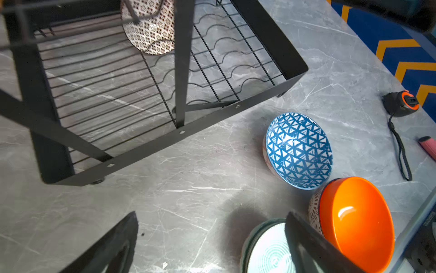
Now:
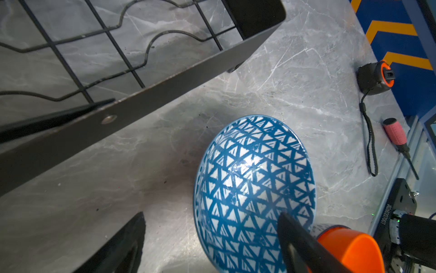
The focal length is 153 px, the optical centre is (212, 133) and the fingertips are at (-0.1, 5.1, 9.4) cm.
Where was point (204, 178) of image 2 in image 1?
[266, 145]
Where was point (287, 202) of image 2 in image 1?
[316, 165]
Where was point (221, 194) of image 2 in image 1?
[274, 157]
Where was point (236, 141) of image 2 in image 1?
[283, 130]
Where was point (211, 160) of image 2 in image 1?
[269, 137]
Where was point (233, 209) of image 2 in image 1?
[281, 167]
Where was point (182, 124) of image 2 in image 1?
[253, 121]
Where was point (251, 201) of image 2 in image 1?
[292, 165]
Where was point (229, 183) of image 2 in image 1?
[279, 153]
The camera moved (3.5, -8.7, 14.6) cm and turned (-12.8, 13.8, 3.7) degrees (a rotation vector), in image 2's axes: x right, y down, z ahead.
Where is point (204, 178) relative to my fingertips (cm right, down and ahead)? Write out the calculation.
In image 1: (266, 145)
Lens distortion: small
With the camera's turn undone = (266, 145) rotated by (12.8, -13.8, -3.7) degrees = (227, 109)
Parallax in y = 109 - 178 = -69 px
Pixels from centre = 109 - 133 = -24 px
Depth = (focal length * move down - pixels from centre * move ahead) / parallax = (153 * (-8.7) - (-24) * 14.6) / (-69) = (-1331.1 - (-350.4)) / (-69) = -980.7 / (-69) = 14.2 cm
Right of the camera ≈ -0.7 cm
Down from the camera ≈ 3.9 cm
Offset = (right, down, depth) - fingertips = (-0.7, 3.9, 14.2) - (-0.1, 5.1, 9.4) = (-0.6, -1.2, 4.8) cm
Is that point where the fingertips would close? no
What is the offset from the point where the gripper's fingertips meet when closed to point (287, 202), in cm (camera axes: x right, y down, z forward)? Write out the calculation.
In image 1: (316, 165)
Lens distortion: small
With the camera's turn undone = (316, 165) rotated by (12.8, -13.8, -3.7) degrees = (268, 124)
Parallax in y = 124 - 202 = -78 px
Pixels from centre = 124 - 133 = -9 px
Depth = (focal length * move down - pixels from centre * move ahead) / parallax = (153 * (-8.7) - (-9) * 14.6) / (-78) = (-1331.1 - (-131.4)) / (-78) = -1199.7 / (-78) = 15.4 cm
Right of the camera ≈ 7.6 cm
Down from the camera ≈ 6.4 cm
Offset = (right, down, depth) - fingertips = (7.6, 6.4, 15.4) - (-0.1, 5.1, 9.4) = (7.7, 1.3, 6.0) cm
Is that point where the fingertips would close? no
